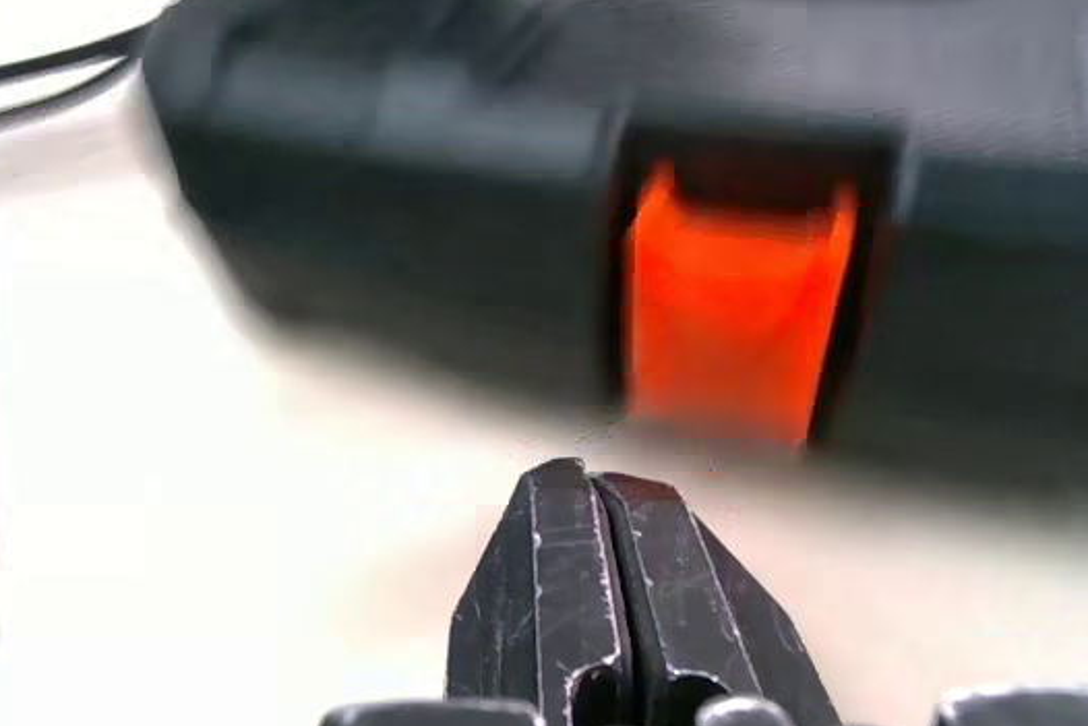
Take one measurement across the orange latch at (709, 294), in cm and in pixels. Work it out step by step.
True span ≈ 2.8 cm
Endpoints: (629, 280), (835, 318)
Apparent span = √((835 − 629)² + (318 − 280)²) = 209 px
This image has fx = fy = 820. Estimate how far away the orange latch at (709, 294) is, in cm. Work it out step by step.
Distance = focal length × true span / apparent span = 820 × 2.8 / 209 = 11.0 cm
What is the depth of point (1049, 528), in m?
0.121
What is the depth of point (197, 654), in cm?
12.6
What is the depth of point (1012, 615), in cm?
11.3
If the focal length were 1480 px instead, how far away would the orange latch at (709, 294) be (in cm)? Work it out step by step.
Distance = focal length × true span / apparent span = 1480 × 2.8 / 209 = 19.8 cm
